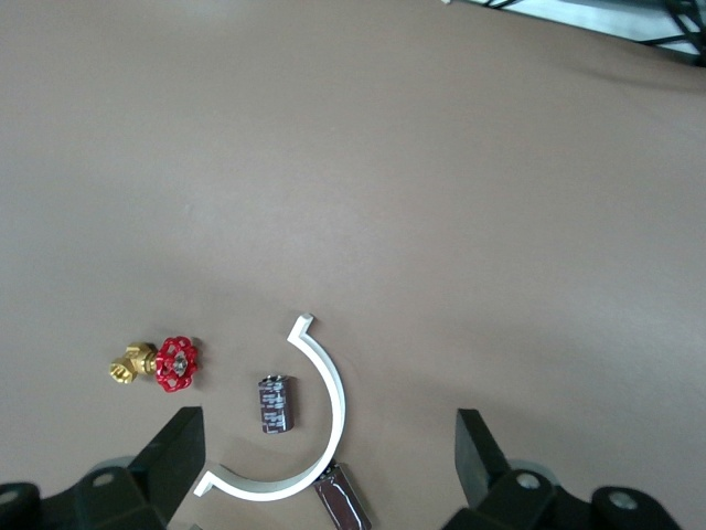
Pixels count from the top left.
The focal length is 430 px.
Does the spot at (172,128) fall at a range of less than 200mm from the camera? No.
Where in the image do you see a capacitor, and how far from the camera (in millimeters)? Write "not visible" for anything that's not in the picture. (275,403), 388mm
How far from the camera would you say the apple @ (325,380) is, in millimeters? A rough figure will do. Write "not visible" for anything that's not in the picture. not visible
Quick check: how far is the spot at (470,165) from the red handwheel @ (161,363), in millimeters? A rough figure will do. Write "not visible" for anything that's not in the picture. About 333mm.
